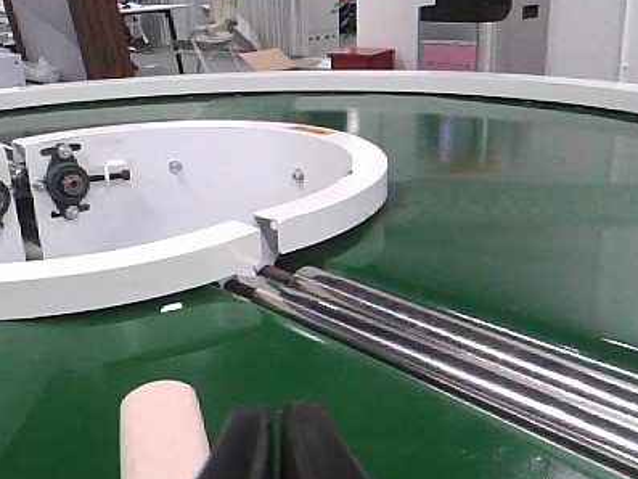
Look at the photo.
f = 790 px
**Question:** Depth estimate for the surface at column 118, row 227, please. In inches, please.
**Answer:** ~45.3 in.

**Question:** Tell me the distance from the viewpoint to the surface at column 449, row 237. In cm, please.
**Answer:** ~77.4 cm.

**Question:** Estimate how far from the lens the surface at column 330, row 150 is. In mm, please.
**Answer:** ~1001 mm.

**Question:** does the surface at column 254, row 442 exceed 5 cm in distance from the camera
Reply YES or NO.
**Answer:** YES.

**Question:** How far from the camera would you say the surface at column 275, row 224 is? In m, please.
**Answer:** ~0.691 m.

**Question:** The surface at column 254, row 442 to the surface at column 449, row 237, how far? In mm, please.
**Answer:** ~686 mm.

